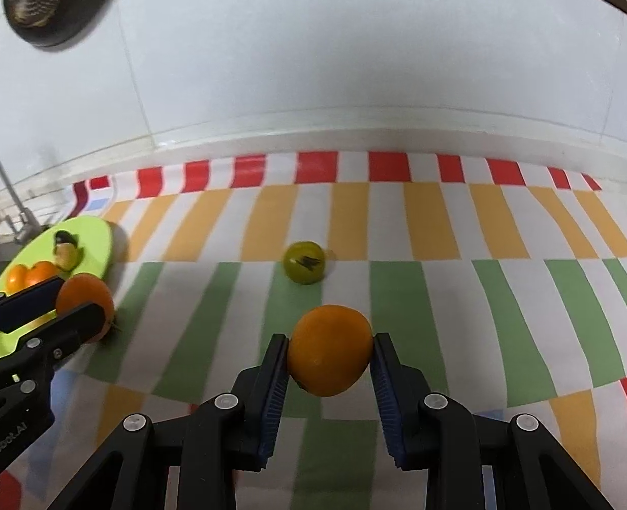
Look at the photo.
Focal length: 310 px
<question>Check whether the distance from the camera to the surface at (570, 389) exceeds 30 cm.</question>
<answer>no</answer>
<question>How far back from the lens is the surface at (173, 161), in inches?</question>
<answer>13.4 in</answer>
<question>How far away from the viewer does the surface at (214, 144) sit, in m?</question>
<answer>0.326 m</answer>
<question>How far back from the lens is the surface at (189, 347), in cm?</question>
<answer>18.7 cm</answer>
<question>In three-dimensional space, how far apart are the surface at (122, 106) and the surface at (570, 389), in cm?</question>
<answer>50.5 cm</answer>
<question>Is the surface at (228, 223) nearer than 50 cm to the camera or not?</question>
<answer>yes</answer>
